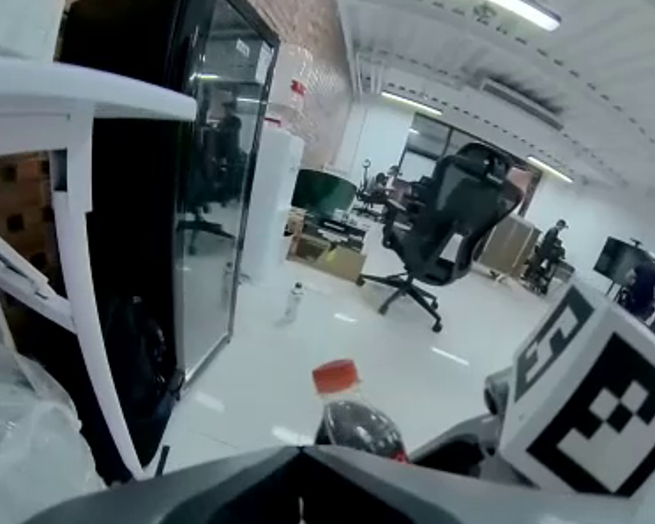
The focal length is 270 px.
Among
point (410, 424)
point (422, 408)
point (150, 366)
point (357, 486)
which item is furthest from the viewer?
point (422, 408)

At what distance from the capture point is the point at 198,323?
0.677 meters

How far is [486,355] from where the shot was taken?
159.1 cm

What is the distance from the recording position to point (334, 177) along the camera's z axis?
257.7cm

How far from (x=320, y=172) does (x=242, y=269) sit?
145.6 cm

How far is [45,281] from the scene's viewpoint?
0.234 meters

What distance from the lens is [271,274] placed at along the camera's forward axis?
1.656 metres

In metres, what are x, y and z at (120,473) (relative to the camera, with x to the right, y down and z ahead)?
(-0.410, 0.410, 0.328)

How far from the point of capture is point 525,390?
0.305ft

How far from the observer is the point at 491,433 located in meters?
0.136

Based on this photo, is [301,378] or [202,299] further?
[301,378]

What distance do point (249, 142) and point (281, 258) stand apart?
3.893 feet

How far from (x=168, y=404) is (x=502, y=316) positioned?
2.951m

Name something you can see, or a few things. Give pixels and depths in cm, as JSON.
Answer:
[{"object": "fridge", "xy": [154, 173], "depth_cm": 43.8}]

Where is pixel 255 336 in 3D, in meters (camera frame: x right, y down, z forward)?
(-0.303, 0.308, 1.058)

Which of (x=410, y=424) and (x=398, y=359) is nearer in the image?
(x=410, y=424)

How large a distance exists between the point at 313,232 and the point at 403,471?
1.940 m

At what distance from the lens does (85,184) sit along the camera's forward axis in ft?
0.641
